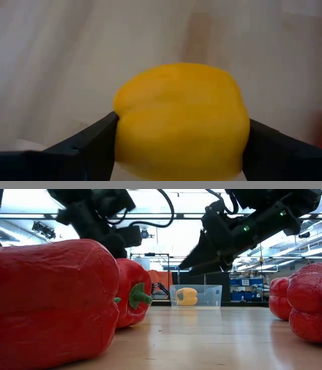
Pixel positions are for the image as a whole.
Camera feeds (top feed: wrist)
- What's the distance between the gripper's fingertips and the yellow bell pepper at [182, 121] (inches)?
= 1.1
